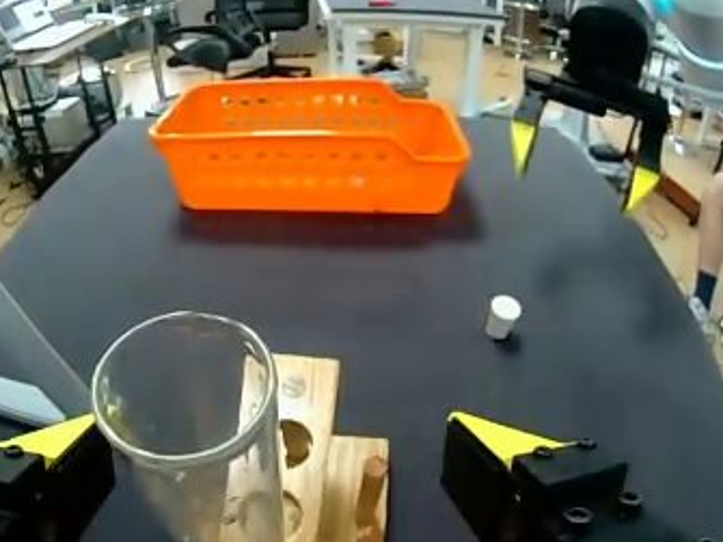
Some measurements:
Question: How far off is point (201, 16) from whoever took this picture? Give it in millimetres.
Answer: 3090 mm or so.

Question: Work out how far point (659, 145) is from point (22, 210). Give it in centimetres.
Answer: My estimate is 237.7 cm.

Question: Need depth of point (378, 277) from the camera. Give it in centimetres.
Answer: About 37.1 cm.

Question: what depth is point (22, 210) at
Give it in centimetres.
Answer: About 176.1 cm from the camera.

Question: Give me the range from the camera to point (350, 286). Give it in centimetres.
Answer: Looks like 36.1 cm.

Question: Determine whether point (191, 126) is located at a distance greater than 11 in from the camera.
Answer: Yes

